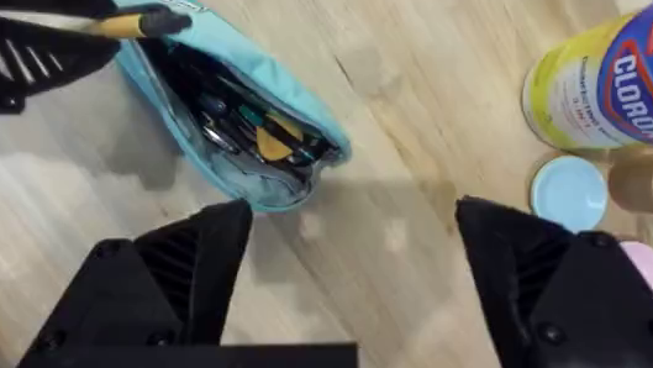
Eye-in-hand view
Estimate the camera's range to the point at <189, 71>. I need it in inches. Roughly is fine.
The point at <189, 71> sits 15 inches from the camera.
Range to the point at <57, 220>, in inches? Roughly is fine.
Looking through the camera, the point at <57, 220> is about 16 inches away.
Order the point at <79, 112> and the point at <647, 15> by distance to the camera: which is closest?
Of the point at <647, 15> and the point at <79, 112>, the one nearer the lens is the point at <647, 15>.
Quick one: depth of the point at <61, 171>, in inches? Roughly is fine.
The range from the camera to the point at <61, 171> is 16 inches.
